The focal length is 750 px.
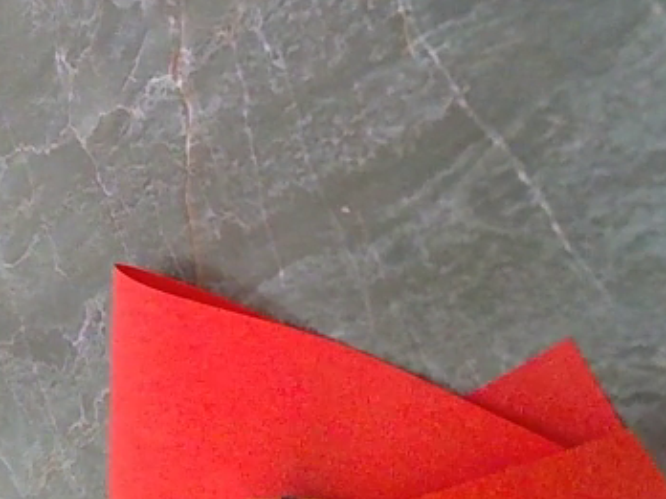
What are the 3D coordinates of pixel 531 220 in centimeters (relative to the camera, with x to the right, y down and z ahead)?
(1.8, -0.3, 7.0)

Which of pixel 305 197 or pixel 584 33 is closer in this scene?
pixel 584 33

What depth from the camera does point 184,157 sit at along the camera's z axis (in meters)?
0.105

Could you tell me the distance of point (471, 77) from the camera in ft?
0.238

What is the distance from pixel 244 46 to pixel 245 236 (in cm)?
2.4

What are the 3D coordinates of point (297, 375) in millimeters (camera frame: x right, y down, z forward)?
(-4, 15, 90)

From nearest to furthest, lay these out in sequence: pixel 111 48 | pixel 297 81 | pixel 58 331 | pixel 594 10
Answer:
pixel 594 10 < pixel 297 81 < pixel 111 48 < pixel 58 331

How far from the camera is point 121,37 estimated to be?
0.369 ft

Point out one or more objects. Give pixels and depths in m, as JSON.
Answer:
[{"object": "layered red paper", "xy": [249, 419], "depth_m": 0.096}]

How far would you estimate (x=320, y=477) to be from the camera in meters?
0.089

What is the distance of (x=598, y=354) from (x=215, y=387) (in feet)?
0.167

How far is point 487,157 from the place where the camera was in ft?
0.237

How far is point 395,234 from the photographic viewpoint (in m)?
0.081

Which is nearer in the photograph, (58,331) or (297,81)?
(297,81)

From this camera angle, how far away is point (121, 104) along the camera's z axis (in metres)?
0.114

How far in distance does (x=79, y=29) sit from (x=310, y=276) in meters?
0.063

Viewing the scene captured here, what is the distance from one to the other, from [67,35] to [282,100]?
53 millimetres

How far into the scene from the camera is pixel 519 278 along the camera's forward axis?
71mm
